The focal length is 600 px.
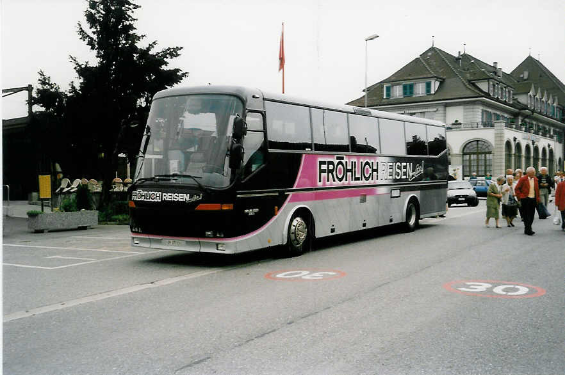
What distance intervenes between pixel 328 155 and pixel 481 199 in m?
32.0

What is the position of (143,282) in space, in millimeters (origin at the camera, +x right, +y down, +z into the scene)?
(-2170, 1488, 9445)

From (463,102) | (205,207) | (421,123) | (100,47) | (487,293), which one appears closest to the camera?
(487,293)

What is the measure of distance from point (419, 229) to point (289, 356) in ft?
46.8

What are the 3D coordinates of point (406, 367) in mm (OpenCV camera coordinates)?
(1022, 1481, 4977)

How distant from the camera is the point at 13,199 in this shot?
39938 mm

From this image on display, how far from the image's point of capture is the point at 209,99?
11.1m

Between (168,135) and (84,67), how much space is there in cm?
1489

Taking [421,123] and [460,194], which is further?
[460,194]

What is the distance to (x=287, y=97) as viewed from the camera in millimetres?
12500

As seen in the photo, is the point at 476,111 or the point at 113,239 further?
the point at 476,111

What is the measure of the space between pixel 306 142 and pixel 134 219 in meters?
3.96

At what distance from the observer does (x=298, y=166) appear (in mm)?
12648

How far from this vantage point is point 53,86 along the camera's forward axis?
2392 cm

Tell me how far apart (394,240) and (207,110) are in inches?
267

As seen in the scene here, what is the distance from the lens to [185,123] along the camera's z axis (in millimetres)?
11062

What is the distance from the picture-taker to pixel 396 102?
63531 mm

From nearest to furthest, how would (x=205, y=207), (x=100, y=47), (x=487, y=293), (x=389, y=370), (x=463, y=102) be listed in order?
(x=389, y=370) → (x=487, y=293) → (x=205, y=207) → (x=100, y=47) → (x=463, y=102)

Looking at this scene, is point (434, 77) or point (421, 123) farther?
point (434, 77)

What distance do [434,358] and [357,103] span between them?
63.4 metres

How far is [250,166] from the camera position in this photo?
11.1 m

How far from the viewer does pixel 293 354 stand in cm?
532

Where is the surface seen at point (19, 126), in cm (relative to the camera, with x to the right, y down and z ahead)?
(-1082, -252, 2483)
